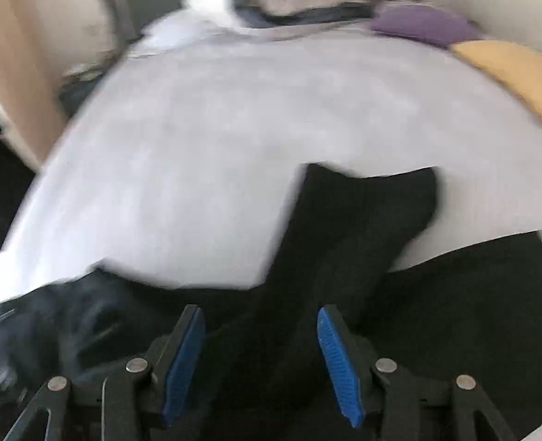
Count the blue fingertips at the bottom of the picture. There are two blue fingertips.
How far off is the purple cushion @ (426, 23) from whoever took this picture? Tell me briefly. Approximately 0.633 m.
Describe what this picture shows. Dark clothing lies spread on a pale grey sheet on a bed, with a gripper's two blue fingertips in front and colored cushions blurred at the back.
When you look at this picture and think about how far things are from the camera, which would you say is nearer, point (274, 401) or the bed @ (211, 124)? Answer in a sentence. Point (274, 401) is closest.
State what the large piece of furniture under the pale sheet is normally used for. Sleeping or resting
